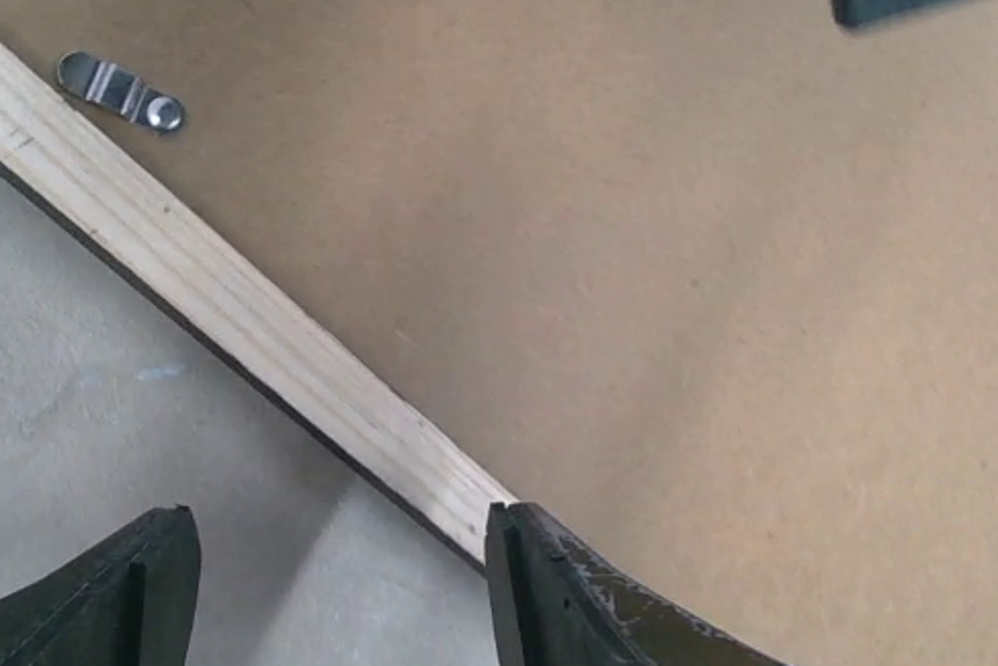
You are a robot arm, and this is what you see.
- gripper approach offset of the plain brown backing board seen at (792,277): 8.2 cm
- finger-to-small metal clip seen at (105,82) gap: 8.9 cm
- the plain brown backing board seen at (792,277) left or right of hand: Right
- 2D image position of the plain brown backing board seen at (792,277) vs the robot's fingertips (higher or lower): Higher
